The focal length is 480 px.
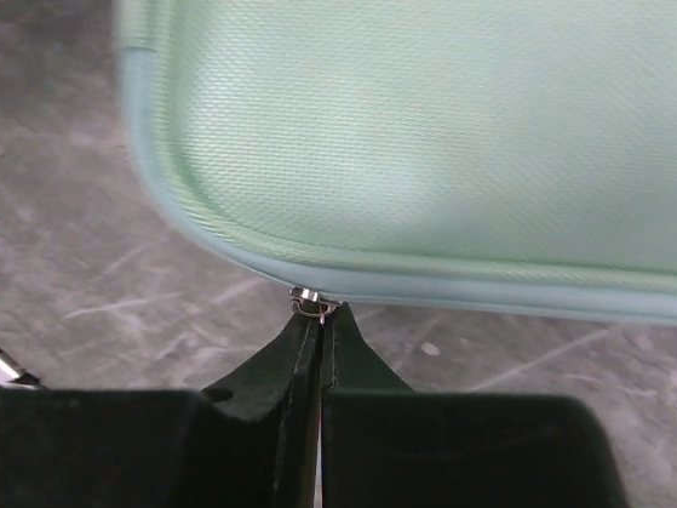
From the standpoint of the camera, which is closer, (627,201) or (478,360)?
(627,201)

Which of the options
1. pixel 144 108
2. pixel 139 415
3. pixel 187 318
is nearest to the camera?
pixel 139 415

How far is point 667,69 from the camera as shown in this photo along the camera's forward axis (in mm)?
125

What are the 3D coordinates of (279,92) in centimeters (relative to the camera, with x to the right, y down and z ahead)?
(-1.4, -3.9, 11.5)

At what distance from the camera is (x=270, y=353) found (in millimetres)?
97

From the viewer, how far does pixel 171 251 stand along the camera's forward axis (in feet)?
0.665

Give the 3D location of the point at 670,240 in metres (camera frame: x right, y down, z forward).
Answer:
(0.089, -0.004, 0.126)

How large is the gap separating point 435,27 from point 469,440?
11.4 cm

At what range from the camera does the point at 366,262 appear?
11.5cm

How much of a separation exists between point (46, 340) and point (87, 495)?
21.2cm

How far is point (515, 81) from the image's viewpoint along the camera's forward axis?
122 millimetres

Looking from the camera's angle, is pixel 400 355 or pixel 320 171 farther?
pixel 400 355

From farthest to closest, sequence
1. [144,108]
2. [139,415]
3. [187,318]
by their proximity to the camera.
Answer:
1. [187,318]
2. [144,108]
3. [139,415]

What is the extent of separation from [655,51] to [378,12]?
0.249 ft

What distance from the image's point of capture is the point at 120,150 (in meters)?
0.195

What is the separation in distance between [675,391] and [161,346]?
0.237 meters

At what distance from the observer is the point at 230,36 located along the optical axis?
114 millimetres

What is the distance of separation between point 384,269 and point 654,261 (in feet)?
0.245

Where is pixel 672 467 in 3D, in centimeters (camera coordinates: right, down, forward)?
(16.2, 10.3, 22.7)

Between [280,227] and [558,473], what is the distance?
9.2cm

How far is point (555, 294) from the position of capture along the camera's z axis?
117mm

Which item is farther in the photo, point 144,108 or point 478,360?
point 478,360

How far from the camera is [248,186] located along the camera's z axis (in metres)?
0.114
